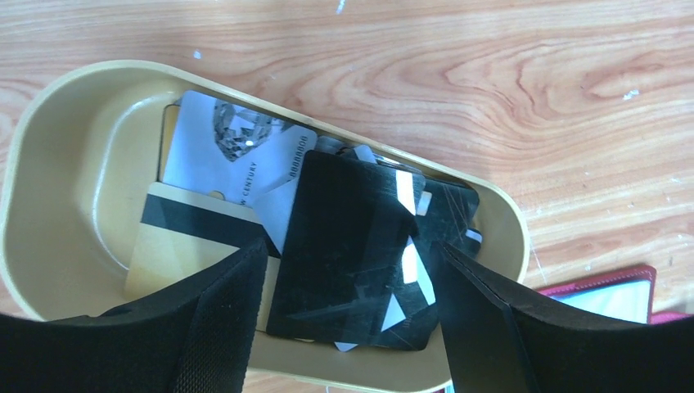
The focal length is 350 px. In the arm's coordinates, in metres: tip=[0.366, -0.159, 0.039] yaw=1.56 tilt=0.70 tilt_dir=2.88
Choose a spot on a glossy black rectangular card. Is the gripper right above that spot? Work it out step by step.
Glossy black rectangular card: at (343, 261)
Spot straight below the gripper: (351, 244)
Error right in the image ≈ -0.003 m
Error up in the image ≈ -0.008 m
Image right, in the arm's axes = (cos(yaw), sin(yaw)) = (cos(1.56), sin(1.56)) = (0.011, 1.000)
Image up, in the arm's axes = (-sin(yaw), cos(yaw)) = (-1.000, 0.011)
Move = error right × image right + error up × image up = -0.003 × (0.011, 1.000) + (-0.008) × (-1.000, 0.011) = (0.008, -0.003) m
Target = tip + move = (0.366, -0.159) + (0.008, -0.003) = (0.374, -0.162) m
Distance to move = √(0.008² + (-0.003)²) = 0.009 m
Lined up (within 0.02 m)? 0.009 < 0.02, so yes
